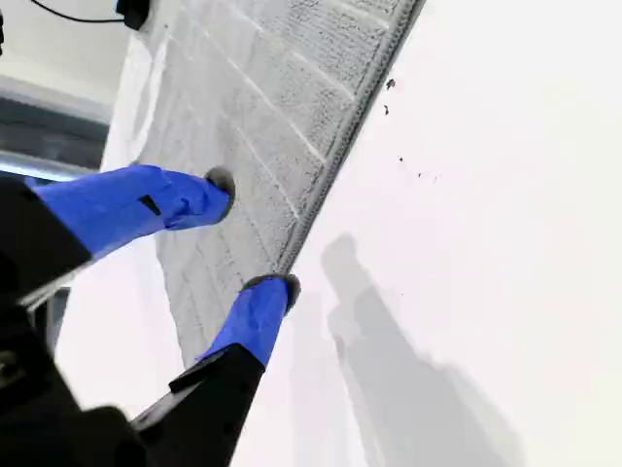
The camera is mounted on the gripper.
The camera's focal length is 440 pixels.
Q: What's the camera's distance to the towel at (262, 107)?
A: About 0.198 m
Q: The spot at pixel (320, 341) and the spot at pixel (407, 362): which of them is farther from the lens?
A: The spot at pixel (320, 341)
Q: If you measured from the camera, would the spot at pixel (170, 55) or the spot at pixel (461, 53) be closer?
A: The spot at pixel (461, 53)
Q: Do you think the spot at pixel (581, 351) or the spot at pixel (435, 114) is closer to the camera?
A: The spot at pixel (581, 351)
Q: Please report the distance between the lens and the spot at pixel (247, 445).
A: About 0.173 m
